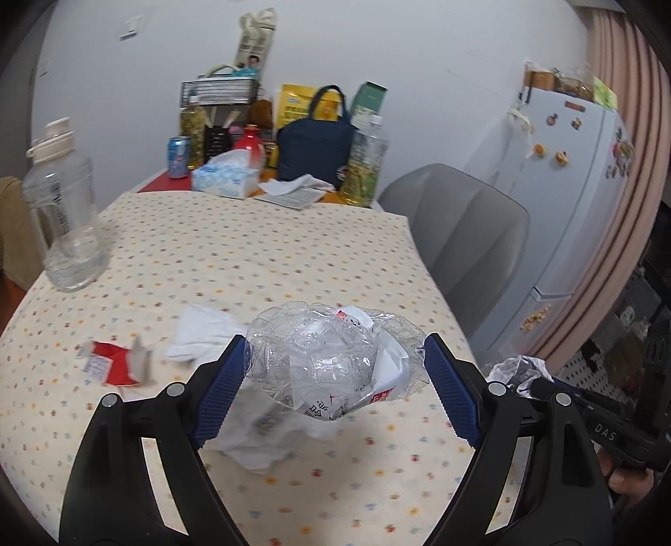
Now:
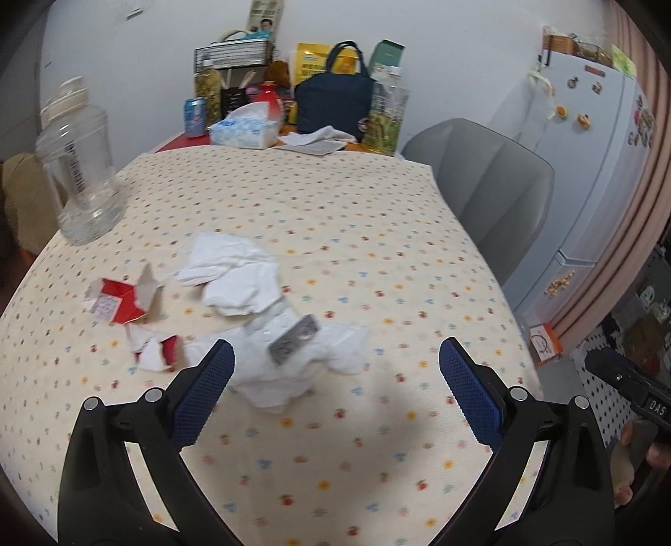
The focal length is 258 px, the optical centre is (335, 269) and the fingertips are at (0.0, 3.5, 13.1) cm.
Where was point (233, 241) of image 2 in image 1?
[216, 317]
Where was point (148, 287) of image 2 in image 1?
[138, 356]
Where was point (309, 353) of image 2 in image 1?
[289, 424]
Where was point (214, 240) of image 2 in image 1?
[199, 315]
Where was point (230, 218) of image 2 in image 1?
[212, 280]
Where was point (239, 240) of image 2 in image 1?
[221, 317]
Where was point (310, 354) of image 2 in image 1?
[290, 425]
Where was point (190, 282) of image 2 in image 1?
[178, 358]
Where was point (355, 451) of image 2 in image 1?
[332, 502]
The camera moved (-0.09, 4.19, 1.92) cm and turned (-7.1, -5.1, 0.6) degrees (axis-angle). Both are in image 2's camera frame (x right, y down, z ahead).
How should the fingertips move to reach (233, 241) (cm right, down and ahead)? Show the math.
In image 1: (216, 317)
Lens distortion: too large to triangulate
Estimated depth ≈ 21.0 cm
Right of the camera ≈ -8.8 cm
Down from the camera ≈ -2.4 cm
From the fingertips = (right, down, depth) − fingertips = (-8.8, -2.4, 21.0) − (0.0, 3.5, 13.1) = (-8.8, -5.9, 7.9) cm
Would closing now pinch that exact spot? no
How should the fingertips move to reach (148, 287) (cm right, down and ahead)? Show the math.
In image 1: (138, 356)
Lens distortion: too large to triangulate
Estimated depth ≈ 17.5 cm
Right of the camera ≈ -15.7 cm
Down from the camera ≈ 1.5 cm
From the fingertips = (right, down, depth) − fingertips = (-15.7, 1.5, 17.5) − (0.0, 3.5, 13.1) = (-15.7, -2.0, 4.4) cm
Would closing now pinch that exact spot? no
